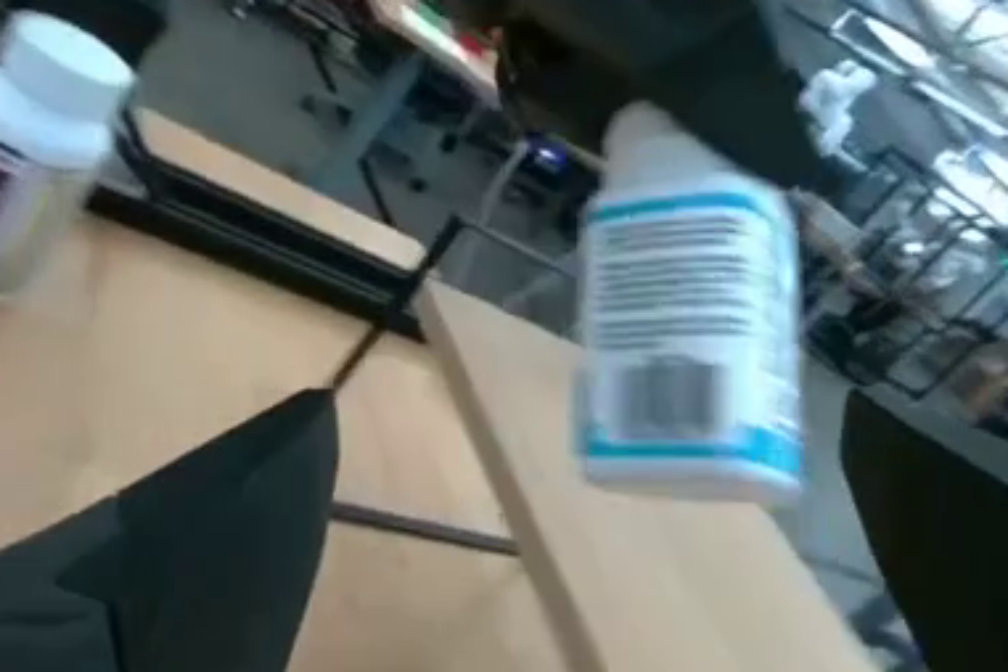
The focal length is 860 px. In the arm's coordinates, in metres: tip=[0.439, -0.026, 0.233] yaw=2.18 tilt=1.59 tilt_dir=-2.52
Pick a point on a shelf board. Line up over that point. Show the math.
Shelf board: pixel (543, 522)
Spot straight below the gripper: below the picture
Error right in the picture ~ 0.073 m
Error up in the picture ~ 0.147 m
Picture right, in the arm's axes = (cos(yaw), sin(yaw)) = (cos(2.18), sin(2.18)) = (-0.572, 0.820)
Picture up, in the arm's axes = (-sin(yaw), cos(yaw)) = (-0.820, -0.572)
Move = error right * picture right + error up * picture up = 0.073 * (-0.572, 0.820) + 0.147 * (-0.820, -0.572) = (-0.162, -0.024) m
Target = tip + move = (0.439, -0.026) + (-0.162, -0.024) = (0.277, -0.050) m
Distance to move = sqrt((-0.162)**2 + (-0.024)**2) = 0.164 m
Lined up already (within 0.02 m)? 0.164 >= 0.02, so no
